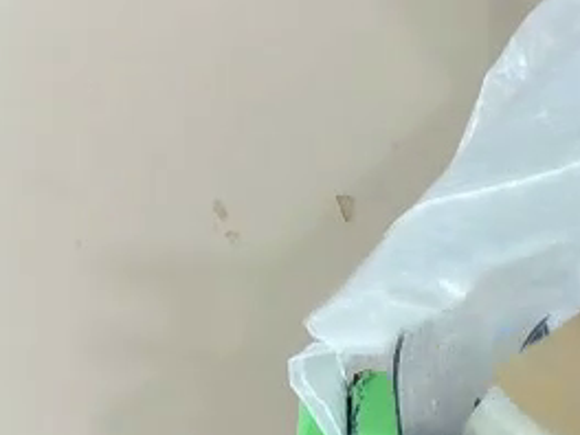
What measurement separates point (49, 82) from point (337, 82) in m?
0.147

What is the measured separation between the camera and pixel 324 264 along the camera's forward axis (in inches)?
14.33

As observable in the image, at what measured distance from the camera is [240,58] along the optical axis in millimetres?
381

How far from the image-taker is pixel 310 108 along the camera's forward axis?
14.71 inches

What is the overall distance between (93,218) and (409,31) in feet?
0.583

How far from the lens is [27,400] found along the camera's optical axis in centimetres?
37.5

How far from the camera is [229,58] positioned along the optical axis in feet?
1.252

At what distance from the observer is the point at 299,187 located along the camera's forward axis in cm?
37.0

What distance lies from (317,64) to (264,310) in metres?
0.119

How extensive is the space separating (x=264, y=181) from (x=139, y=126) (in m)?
0.069

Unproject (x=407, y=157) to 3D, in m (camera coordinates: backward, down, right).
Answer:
(-0.365, -0.028, 0.054)

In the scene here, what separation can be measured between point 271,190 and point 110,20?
12.2 centimetres

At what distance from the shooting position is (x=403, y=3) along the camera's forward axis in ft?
1.227

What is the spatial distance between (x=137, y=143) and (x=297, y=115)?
80 millimetres

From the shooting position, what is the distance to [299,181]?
37.0 centimetres

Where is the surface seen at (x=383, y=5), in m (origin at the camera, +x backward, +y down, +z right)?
(-0.375, -0.104, 0.044)

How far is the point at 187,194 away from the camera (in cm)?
37.6

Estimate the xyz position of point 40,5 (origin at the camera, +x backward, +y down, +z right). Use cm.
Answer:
(-39.8, -11.1, -13.4)
